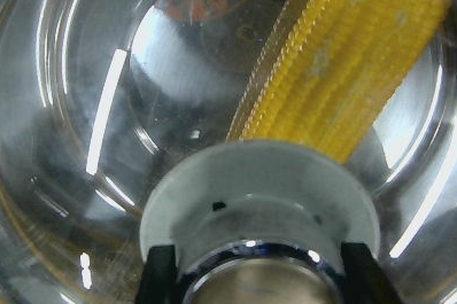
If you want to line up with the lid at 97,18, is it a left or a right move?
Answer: Going by the photo, left.
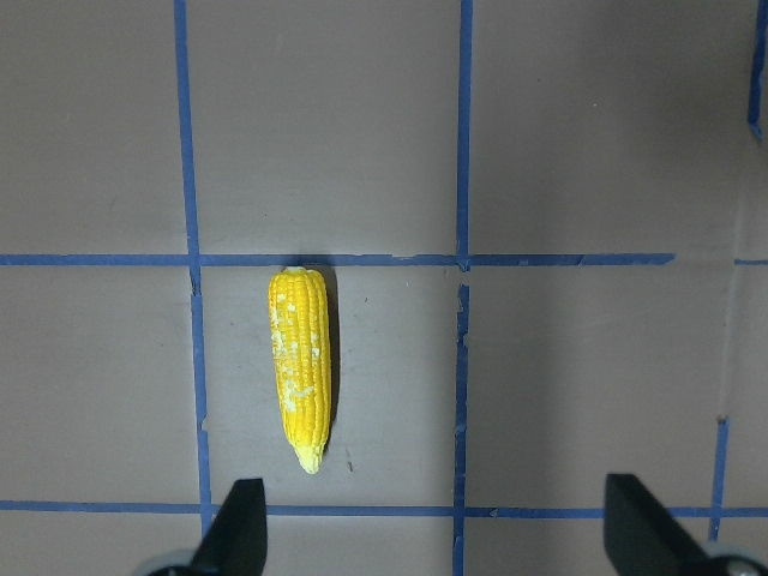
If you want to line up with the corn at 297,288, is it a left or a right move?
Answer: Going by the photo, left.
